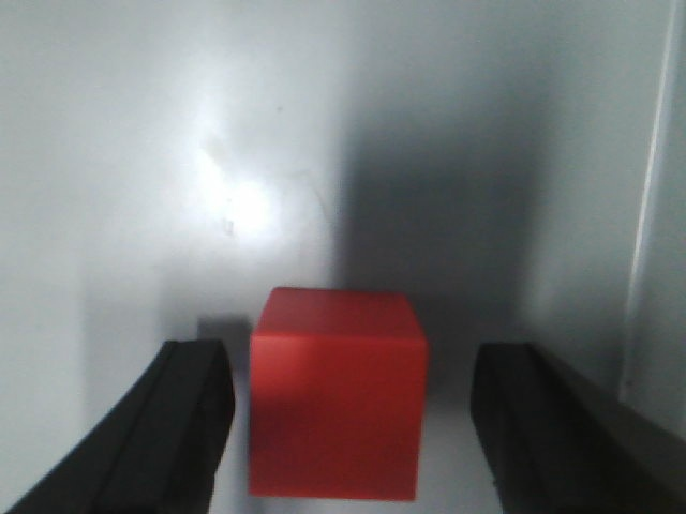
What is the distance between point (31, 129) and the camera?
141 millimetres

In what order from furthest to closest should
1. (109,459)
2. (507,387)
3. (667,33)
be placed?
(667,33) → (507,387) → (109,459)

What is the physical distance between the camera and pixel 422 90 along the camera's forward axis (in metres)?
0.137

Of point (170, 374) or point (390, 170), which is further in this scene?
point (390, 170)

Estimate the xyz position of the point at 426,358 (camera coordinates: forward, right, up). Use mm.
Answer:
(112, 17, -25)

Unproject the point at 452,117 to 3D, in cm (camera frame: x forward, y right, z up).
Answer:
(13.9, 2.9, 3.2)

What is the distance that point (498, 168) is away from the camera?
5.54 inches

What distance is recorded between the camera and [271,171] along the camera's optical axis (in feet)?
0.466

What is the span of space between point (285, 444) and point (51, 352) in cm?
8.1

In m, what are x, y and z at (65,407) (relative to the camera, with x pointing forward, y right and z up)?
(0.157, -0.081, -0.049)

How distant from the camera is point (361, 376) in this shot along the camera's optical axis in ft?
0.370

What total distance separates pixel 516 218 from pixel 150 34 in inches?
4.18

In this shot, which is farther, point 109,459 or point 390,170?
point 390,170

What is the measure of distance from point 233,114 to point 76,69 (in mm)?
41

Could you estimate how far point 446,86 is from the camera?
0.137 m

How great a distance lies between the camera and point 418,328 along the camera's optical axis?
0.394ft

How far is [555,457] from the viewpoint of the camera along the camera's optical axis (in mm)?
85

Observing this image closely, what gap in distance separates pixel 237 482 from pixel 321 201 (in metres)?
0.090

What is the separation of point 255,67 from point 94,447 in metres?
0.095

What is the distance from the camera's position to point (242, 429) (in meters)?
0.153

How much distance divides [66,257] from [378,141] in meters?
0.091

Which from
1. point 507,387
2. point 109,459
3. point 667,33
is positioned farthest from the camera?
point 667,33
